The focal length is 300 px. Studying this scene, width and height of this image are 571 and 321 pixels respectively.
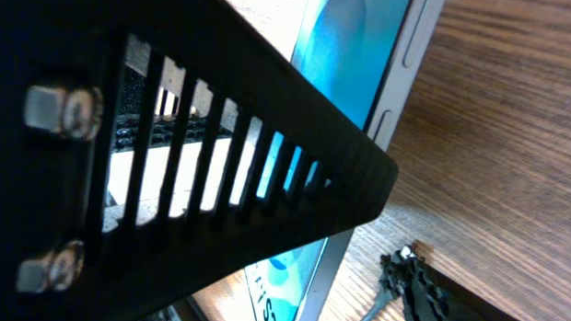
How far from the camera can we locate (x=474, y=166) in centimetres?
11.1

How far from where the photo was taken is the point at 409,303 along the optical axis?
0.287 ft

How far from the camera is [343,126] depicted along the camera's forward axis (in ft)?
0.182

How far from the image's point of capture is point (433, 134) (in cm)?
11.9

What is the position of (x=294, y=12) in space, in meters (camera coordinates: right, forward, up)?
(0.005, 0.155, 0.077)

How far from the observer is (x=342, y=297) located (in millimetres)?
177

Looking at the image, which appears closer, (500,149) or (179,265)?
(179,265)

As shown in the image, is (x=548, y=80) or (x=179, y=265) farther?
(x=548, y=80)

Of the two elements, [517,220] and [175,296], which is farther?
[517,220]

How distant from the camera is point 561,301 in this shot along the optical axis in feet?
0.334

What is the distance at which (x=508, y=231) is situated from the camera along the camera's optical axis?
10.8 centimetres

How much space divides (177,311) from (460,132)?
364 mm

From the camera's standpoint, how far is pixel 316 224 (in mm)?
61

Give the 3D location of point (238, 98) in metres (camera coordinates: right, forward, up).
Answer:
(-0.007, 0.042, 0.009)

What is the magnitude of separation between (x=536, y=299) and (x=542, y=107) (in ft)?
0.225

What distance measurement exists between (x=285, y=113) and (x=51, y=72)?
30 mm

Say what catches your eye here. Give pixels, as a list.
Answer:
- phone (360, 51)

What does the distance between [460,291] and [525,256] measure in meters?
0.058
